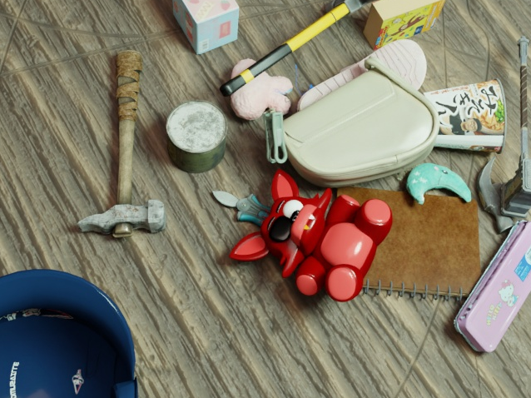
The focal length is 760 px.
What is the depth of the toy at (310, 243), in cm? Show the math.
Endpoints: (244, 236), (360, 292)
Actual span ≈ 18.3 cm
Apparent span = sqrt((360 - 244)^2 + (292 - 236)^2) = 129 px
Distance from the camera = focal length * actual span / apparent span = 760 * 18.3 / 129 = 107.8 cm
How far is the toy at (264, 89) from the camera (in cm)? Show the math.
Endpoints: (228, 98), (290, 99)
Actual span ≈ 10.0 cm
Apparent span = sqrt((290 - 228)^2 + (99 - 98)^2) = 62 px
Distance from the camera = focal length * actual span / apparent span = 760 * 10.0 / 62 = 122.6 cm
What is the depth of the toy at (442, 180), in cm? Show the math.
Endpoints: (406, 187), (467, 184)
Actual span ≈ 9.7 cm
Apparent span = sqrt((467 - 406)^2 + (187 - 184)^2) = 61 px
Distance from the camera = focal length * actual span / apparent span = 760 * 9.7 / 61 = 120.9 cm
